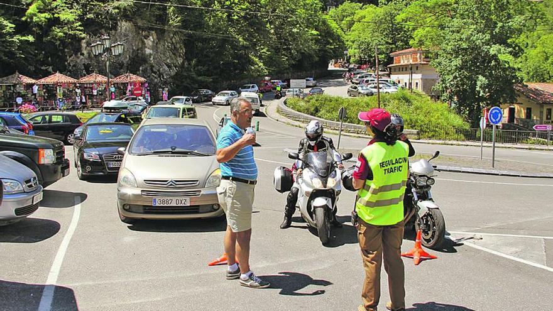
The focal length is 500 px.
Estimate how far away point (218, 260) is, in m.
6.168
